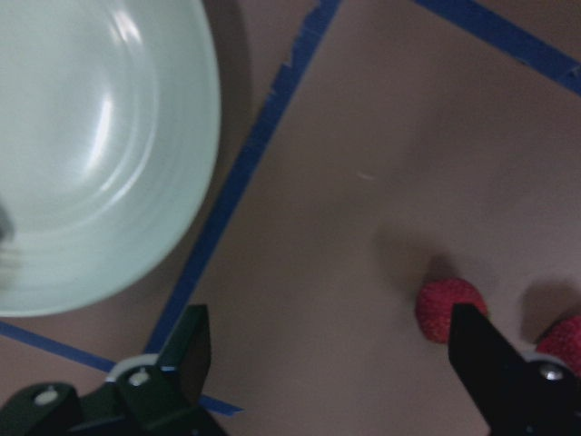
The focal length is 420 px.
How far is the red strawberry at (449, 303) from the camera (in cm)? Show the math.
True size ~ 3.0 cm
Endpoints: (419, 324), (474, 287)
Apparent size = sqrt((474 - 419)**2 + (324 - 287)**2) = 66 px
Depth = focal length * true size / apparent size = 420 * 3.0 / 66 = 19.1 cm
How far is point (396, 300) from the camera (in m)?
0.21
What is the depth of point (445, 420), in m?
0.25
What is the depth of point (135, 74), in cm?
16.3
